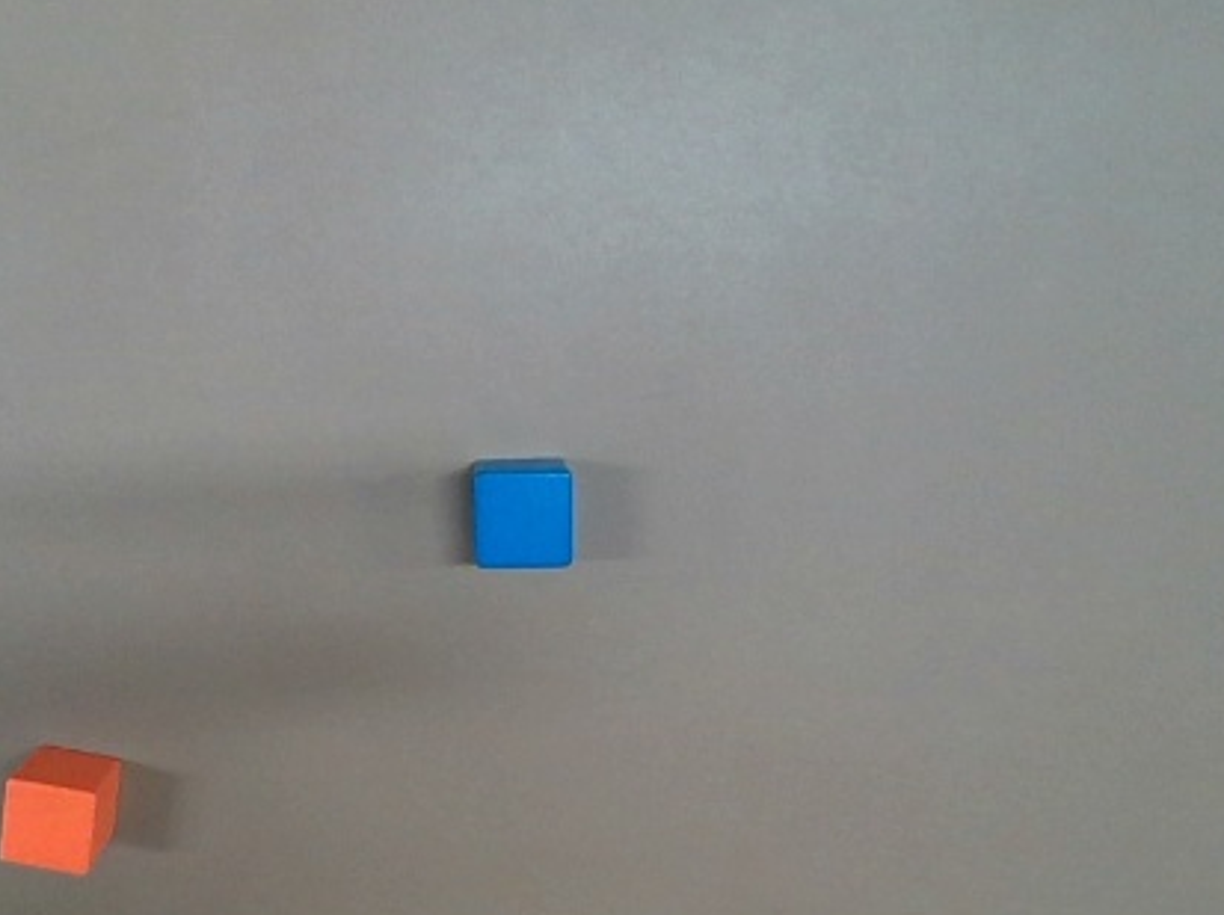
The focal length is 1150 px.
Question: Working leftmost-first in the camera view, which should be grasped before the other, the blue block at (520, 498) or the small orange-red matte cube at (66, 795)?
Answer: The small orange-red matte cube

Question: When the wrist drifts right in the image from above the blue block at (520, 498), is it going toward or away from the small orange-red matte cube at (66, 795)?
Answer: Away from

